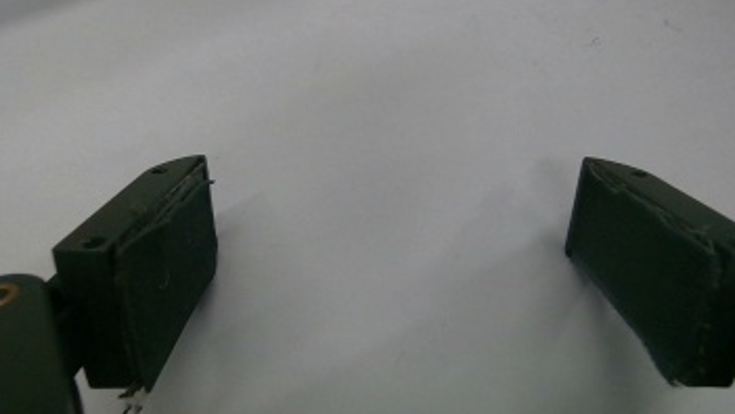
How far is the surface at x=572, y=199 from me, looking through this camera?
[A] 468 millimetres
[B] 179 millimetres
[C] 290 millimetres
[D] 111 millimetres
D

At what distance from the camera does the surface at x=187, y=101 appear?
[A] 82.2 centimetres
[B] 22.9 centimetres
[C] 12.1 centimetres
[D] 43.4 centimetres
C

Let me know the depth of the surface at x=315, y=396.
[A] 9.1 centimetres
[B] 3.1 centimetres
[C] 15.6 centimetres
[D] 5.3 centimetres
A

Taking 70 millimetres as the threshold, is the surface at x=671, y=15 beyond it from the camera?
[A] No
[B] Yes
B

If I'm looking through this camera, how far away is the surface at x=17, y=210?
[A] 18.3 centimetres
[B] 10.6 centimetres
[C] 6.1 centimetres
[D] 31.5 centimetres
B

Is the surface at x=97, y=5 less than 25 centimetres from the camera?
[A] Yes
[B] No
A

